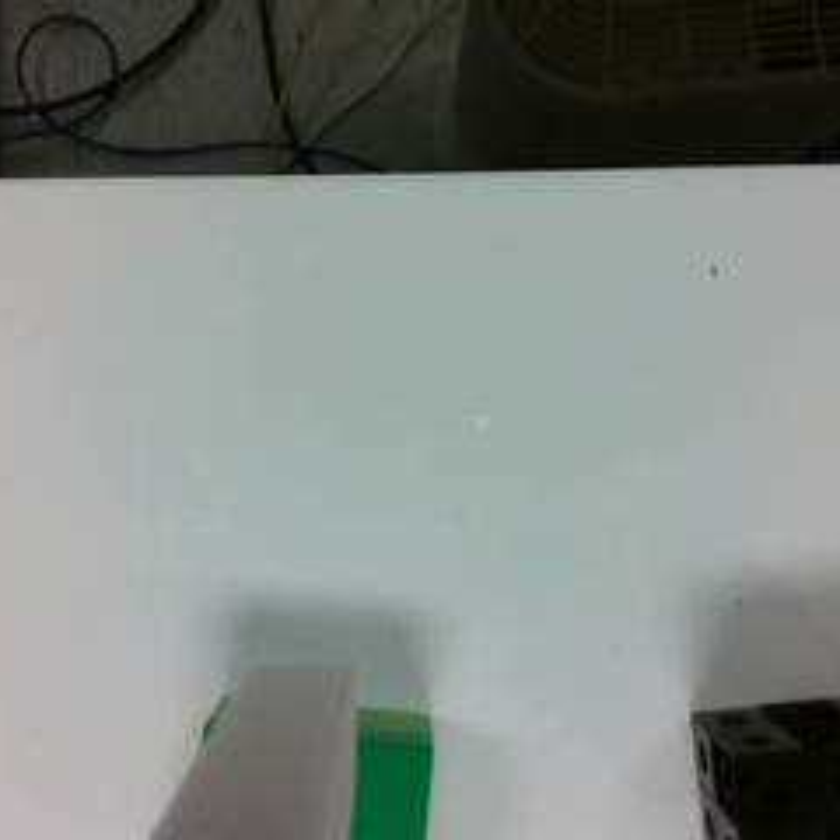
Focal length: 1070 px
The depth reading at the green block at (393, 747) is 27.6 centimetres.
